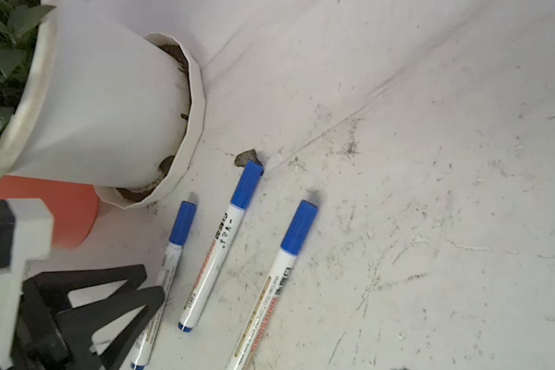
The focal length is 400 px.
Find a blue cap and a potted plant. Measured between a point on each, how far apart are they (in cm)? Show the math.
Blue cap: at (254, 170), depth ≈ 30.4 cm
Potted plant: at (29, 101), depth ≈ 24.5 cm
Difference in the image plane ≈ 14.1 cm
Depth difference = 30.4 − 24.5 = 5.9 cm
Total distance = √(difference in the image plane² + depth difference²) = √(14.1² + 5.9²) = 15.3 cm
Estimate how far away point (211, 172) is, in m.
0.344
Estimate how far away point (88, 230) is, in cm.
40.8
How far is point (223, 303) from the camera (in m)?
0.312
